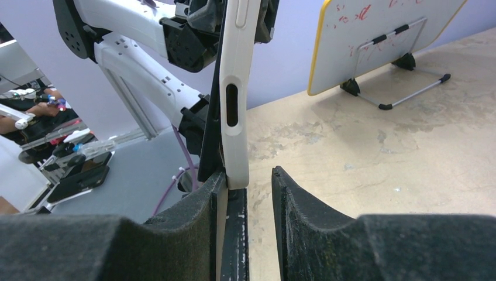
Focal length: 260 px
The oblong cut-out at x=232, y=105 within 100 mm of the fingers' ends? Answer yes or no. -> yes
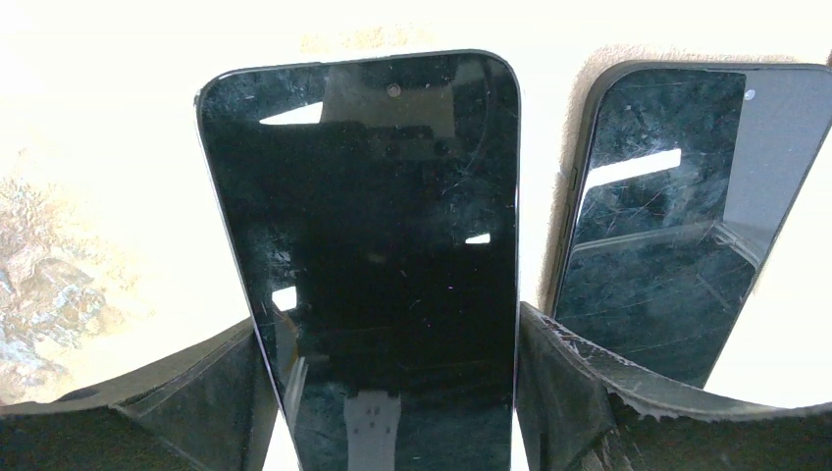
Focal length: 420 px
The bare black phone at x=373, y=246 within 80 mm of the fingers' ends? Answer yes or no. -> yes
